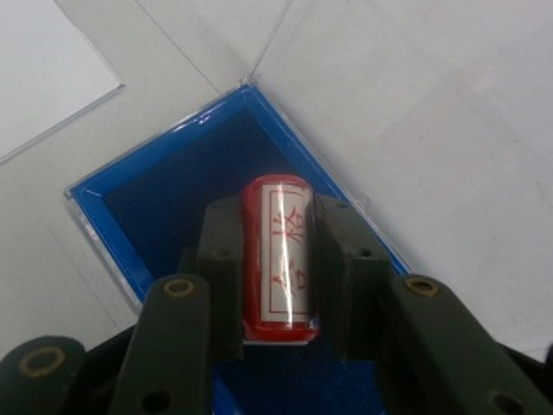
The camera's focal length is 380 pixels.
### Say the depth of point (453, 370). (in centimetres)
~5.3 centimeters

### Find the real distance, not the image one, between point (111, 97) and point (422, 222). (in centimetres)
~14.5 centimeters

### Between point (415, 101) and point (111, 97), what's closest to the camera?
point (111, 97)

